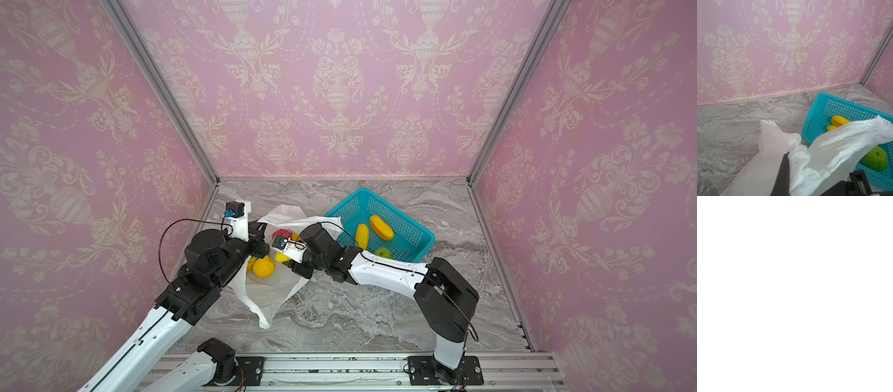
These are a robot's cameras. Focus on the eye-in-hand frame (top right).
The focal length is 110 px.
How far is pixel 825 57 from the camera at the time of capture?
0.654 meters

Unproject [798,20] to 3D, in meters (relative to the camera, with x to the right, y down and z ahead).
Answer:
(0.014, -0.322, 0.483)

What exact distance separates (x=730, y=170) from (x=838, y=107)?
1.587ft

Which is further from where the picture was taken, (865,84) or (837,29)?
(865,84)

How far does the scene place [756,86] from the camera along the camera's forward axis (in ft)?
1.959

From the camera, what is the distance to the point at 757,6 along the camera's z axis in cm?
40.3

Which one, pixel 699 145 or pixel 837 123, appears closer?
pixel 699 145

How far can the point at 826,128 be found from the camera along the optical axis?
0.501 meters

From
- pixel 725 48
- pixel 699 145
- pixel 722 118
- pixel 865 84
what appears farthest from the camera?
pixel 865 84

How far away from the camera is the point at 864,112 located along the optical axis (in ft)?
1.642

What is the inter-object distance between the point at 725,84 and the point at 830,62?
1.971 ft

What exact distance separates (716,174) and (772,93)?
0.429 meters

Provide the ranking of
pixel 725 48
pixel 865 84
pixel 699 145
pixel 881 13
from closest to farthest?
pixel 699 145, pixel 725 48, pixel 881 13, pixel 865 84

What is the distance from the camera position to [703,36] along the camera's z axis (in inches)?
15.44

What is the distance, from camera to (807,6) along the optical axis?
46.4cm

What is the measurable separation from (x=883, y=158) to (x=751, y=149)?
0.446 m

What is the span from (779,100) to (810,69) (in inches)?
10.05

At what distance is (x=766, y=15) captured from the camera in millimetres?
429

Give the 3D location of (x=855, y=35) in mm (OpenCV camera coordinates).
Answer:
(340, -332, 636)

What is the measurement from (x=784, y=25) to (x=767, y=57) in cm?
15.4

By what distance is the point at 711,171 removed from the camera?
0.334 m

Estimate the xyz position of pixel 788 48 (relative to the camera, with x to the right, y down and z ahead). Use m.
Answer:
(-0.032, -0.231, 0.541)

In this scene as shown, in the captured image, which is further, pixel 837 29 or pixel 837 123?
pixel 837 29
